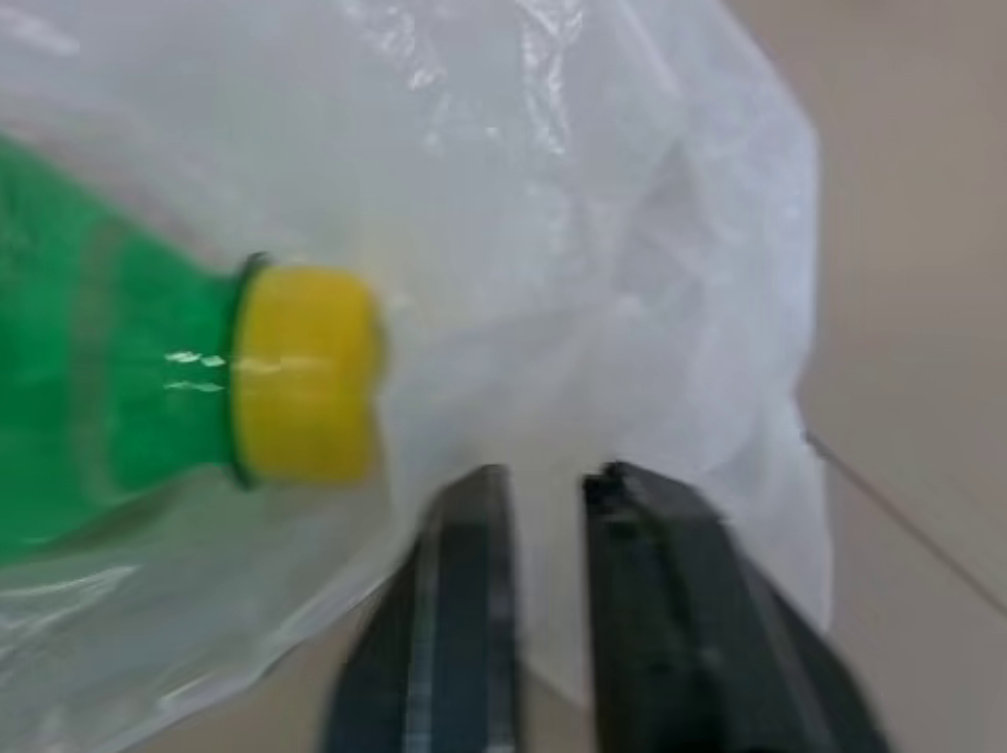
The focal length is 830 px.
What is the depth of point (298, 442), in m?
0.101
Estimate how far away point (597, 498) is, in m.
0.088
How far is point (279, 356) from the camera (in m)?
0.100
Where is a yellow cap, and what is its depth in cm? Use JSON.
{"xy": [304, 377], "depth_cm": 10.0}
